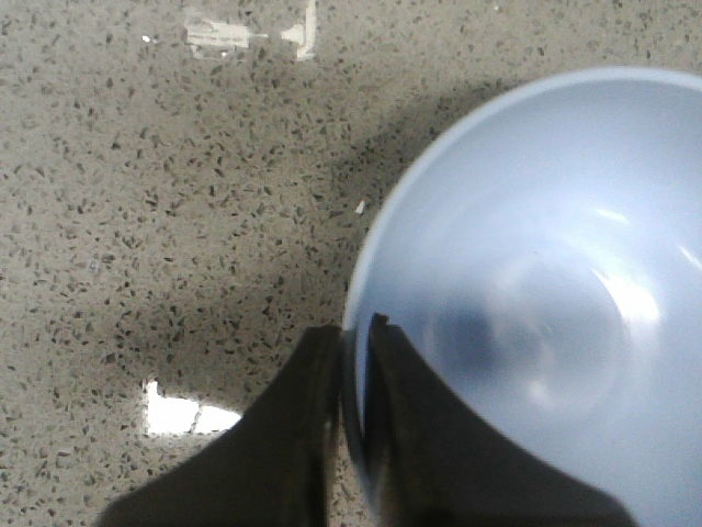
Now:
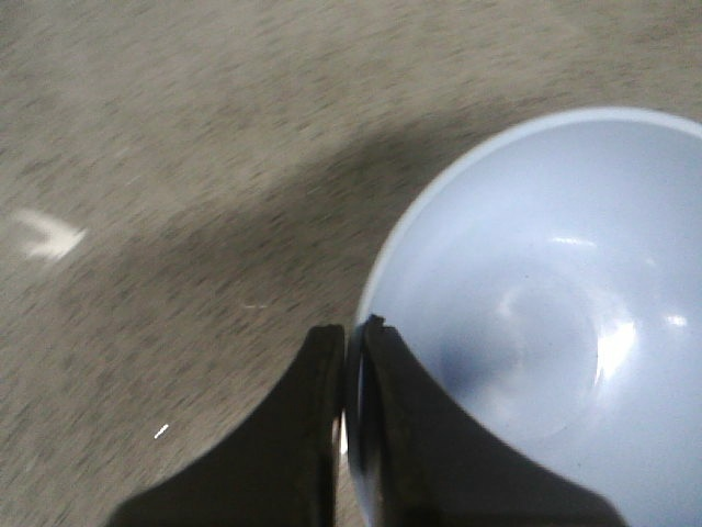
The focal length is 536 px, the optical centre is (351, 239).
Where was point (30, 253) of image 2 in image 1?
out of view
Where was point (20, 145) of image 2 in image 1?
out of view
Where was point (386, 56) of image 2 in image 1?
out of view
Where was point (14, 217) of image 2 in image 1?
out of view
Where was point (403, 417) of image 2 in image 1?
on the gripper
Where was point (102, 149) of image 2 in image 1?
out of view
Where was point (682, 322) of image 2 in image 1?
out of view
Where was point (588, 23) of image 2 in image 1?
out of view
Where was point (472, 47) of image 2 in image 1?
out of view
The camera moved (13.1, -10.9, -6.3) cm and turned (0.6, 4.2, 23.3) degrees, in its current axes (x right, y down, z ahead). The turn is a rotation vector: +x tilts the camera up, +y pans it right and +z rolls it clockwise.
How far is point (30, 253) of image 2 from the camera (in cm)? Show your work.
In image 1: out of view, so can't triangulate
Depth by eye ≈ 24.6 cm
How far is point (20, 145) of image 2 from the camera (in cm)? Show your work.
In image 1: out of view, so can't triangulate
Depth by eye ≈ 25.1 cm
